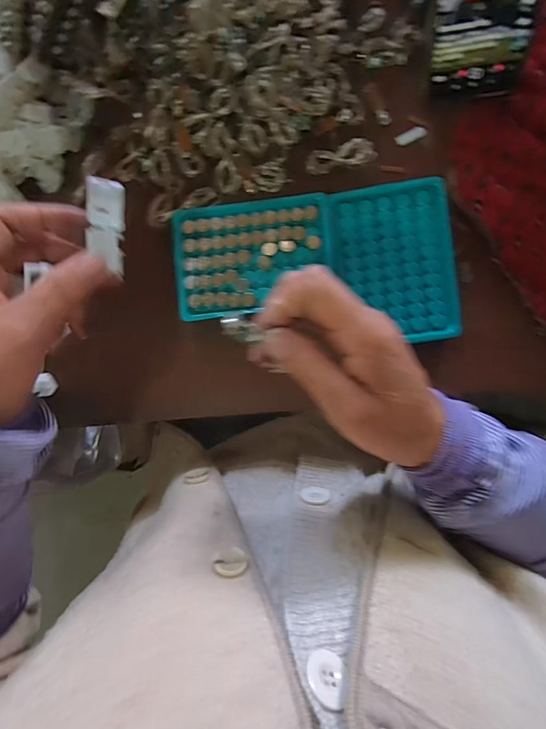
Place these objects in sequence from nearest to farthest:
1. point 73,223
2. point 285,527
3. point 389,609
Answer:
point 389,609
point 73,223
point 285,527

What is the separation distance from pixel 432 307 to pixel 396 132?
0.159 metres

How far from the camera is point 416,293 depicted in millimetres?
320

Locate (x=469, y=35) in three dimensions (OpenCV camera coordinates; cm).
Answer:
(15.4, -25.7, 29.5)

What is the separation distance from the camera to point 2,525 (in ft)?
0.792

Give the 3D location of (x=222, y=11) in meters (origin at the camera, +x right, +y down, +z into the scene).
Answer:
(-0.039, -0.271, 0.290)

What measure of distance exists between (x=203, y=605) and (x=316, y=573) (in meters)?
0.073

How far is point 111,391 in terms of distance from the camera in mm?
344

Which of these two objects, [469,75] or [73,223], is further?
[469,75]

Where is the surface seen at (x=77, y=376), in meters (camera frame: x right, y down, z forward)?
(-0.179, 0.011, 0.346)

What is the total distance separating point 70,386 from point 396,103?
1.259 feet

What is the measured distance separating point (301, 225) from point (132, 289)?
0.525 ft

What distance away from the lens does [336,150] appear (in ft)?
1.075

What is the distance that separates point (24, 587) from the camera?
0.283m

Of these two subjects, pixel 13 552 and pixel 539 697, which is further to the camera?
pixel 13 552

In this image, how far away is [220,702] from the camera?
0.567 feet

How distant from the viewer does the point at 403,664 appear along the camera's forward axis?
0.188 metres

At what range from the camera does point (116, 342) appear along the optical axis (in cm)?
34.4

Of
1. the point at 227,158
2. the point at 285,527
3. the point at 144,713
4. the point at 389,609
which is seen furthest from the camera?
the point at 227,158

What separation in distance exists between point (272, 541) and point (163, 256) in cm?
25.5

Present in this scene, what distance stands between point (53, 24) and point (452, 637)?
49.2 centimetres

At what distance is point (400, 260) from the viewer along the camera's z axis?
0.319 m
